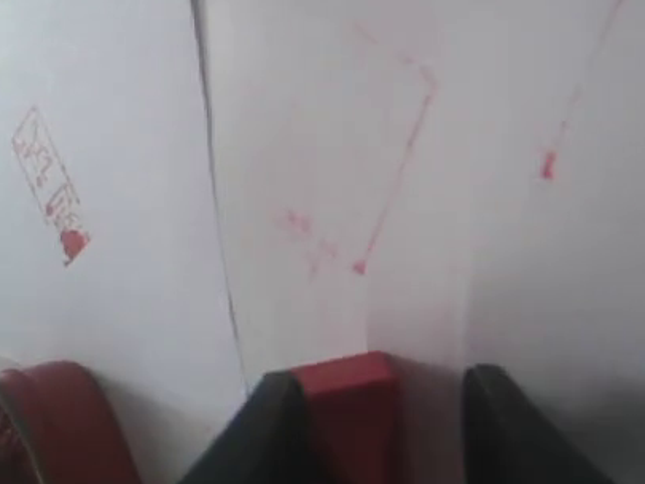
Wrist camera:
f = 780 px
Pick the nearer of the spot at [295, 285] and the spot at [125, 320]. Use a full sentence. Of the spot at [295, 285] and the spot at [125, 320], nearest the camera position is the spot at [295, 285].
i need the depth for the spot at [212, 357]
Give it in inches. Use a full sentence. The distance from the camera to the spot at [212, 357] is 7 inches.
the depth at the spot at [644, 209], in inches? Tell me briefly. The depth of the spot at [644, 209] is 4 inches.
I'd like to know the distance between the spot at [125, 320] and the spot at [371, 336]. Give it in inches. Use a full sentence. The spot at [371, 336] lies at a distance from the spot at [125, 320] of about 3 inches.
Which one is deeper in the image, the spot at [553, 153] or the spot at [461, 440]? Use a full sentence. Of the spot at [461, 440] and the spot at [553, 153], the one with the larger depth is the spot at [461, 440].
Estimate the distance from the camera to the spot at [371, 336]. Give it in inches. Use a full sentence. Along the camera's viewing axis, the spot at [371, 336] is 5 inches out.
